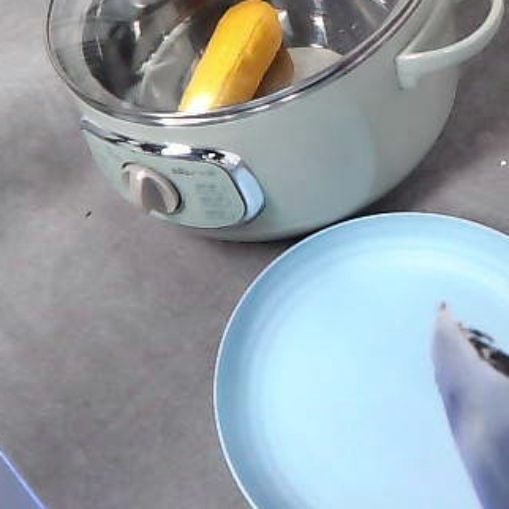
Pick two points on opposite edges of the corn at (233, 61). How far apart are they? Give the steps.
Real size ≈ 4.4 cm
Edge pixels: (206, 47), (263, 77)
Size in the image = sqrt((263 - 206)^2 + (77 - 47)^2) = 64 px
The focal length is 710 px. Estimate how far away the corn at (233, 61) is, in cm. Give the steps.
Distance from the camera = focal length * real size / size in the image = 710 * 4.4 / 64 = 48.8 cm
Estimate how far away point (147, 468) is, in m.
0.412
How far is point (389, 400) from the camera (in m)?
0.386
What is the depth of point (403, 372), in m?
0.392
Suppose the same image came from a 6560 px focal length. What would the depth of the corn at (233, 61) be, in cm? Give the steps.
Distance from the camera = focal length * real size / size in the image = 6560 * 4.4 / 64 = 451.0 cm
